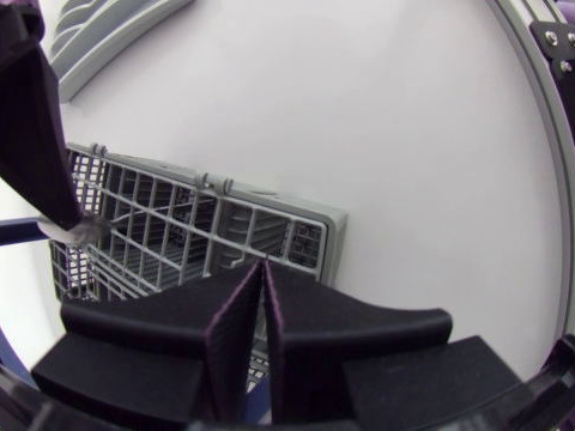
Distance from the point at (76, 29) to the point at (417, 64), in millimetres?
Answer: 558 millimetres
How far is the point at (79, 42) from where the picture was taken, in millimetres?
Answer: 282 millimetres
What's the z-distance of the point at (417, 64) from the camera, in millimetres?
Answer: 190 millimetres
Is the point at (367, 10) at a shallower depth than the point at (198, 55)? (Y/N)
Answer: Y
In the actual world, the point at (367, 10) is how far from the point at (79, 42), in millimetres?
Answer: 443 millimetres
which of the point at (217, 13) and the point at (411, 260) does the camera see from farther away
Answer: The point at (217, 13)
